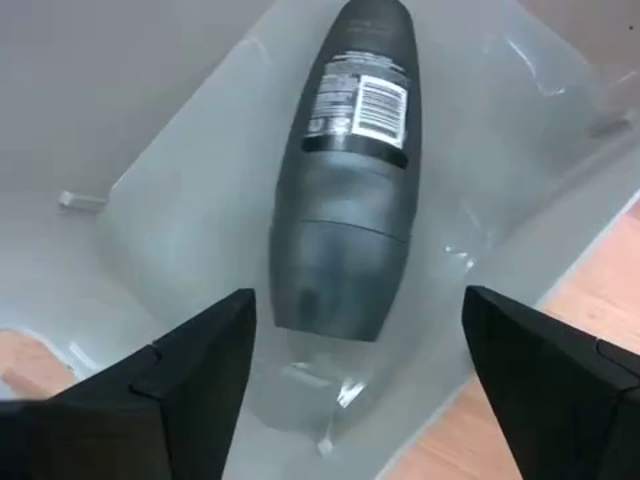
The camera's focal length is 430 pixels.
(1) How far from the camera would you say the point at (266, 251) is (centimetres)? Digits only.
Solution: 16.6
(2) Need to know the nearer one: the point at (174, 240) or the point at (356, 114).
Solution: point at (356, 114)
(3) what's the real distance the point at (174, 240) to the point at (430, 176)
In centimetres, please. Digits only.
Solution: 10.0
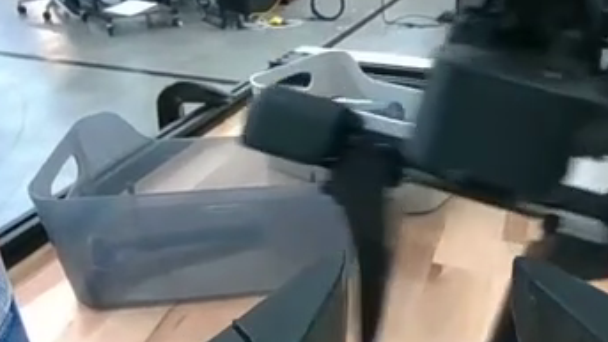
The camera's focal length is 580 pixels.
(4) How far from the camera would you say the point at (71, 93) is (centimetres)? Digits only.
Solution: 332.2
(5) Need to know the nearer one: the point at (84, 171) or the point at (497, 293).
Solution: point at (497, 293)
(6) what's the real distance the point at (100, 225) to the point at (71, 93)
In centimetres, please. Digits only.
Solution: 322.1
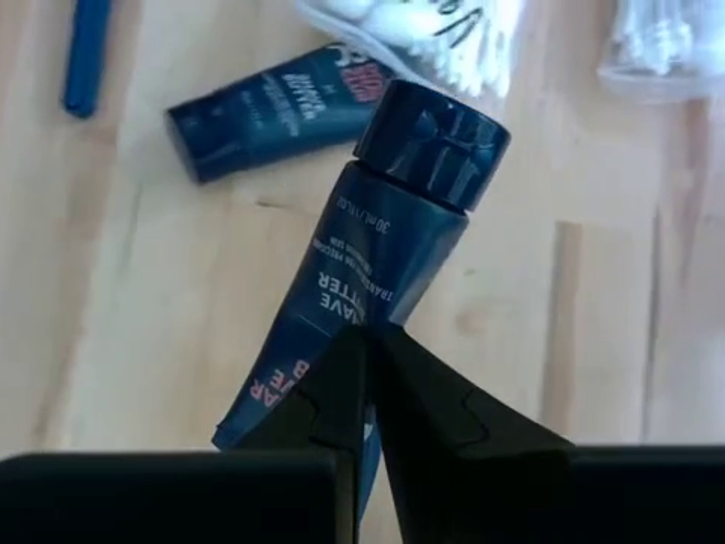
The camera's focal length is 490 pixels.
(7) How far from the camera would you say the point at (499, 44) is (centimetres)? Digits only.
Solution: 19.9
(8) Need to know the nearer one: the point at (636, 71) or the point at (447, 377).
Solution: point at (447, 377)
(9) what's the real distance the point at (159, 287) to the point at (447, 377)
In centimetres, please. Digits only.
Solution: 13.3
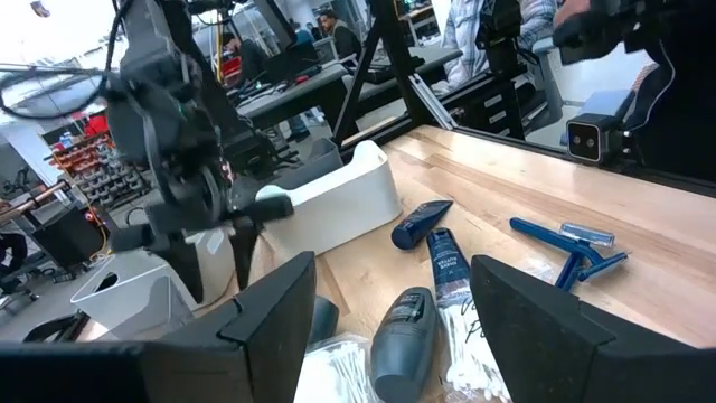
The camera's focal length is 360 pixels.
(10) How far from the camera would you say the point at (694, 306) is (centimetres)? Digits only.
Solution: 22.2
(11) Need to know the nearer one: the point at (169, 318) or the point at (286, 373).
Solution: point at (286, 373)
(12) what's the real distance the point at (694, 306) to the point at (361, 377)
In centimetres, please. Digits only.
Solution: 21.6
